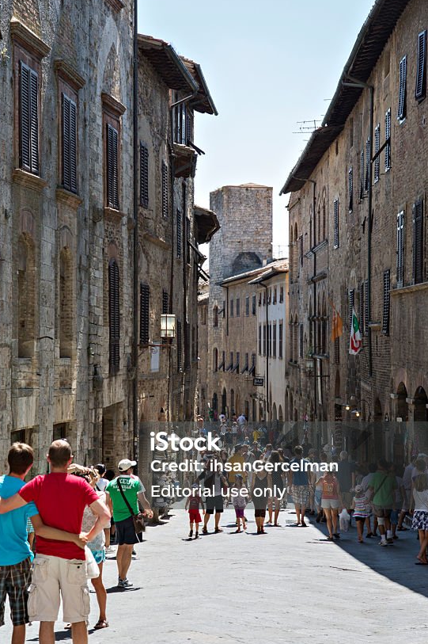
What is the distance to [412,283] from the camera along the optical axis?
66.1 feet

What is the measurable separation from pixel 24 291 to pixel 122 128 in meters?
7.49

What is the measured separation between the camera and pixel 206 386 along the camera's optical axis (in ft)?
254

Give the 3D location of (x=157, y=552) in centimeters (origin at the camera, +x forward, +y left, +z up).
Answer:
(1500, 85, -343)

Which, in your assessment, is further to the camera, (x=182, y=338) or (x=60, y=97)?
(x=182, y=338)

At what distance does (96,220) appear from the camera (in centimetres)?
1865

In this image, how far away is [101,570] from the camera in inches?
417

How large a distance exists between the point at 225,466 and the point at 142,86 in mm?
8865

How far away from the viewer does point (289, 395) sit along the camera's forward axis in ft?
162

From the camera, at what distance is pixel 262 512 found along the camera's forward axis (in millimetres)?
17680

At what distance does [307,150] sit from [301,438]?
11.1 metres

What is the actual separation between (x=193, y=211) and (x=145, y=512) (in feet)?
81.9

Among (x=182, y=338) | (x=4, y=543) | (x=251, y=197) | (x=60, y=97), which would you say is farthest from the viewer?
(x=251, y=197)

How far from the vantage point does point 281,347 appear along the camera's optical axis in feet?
173

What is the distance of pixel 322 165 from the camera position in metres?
38.5

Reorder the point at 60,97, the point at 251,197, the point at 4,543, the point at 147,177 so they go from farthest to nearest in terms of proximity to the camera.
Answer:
the point at 251,197, the point at 147,177, the point at 60,97, the point at 4,543

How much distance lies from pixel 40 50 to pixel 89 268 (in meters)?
4.79

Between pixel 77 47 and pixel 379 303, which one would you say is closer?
pixel 77 47

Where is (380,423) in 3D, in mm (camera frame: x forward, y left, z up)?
(24594, -4058, -2463)

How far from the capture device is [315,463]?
22178 mm

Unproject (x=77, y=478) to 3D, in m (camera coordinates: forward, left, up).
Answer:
(6.36, 0.86, -0.99)

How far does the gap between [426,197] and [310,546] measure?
23.0ft

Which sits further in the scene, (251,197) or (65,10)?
(251,197)
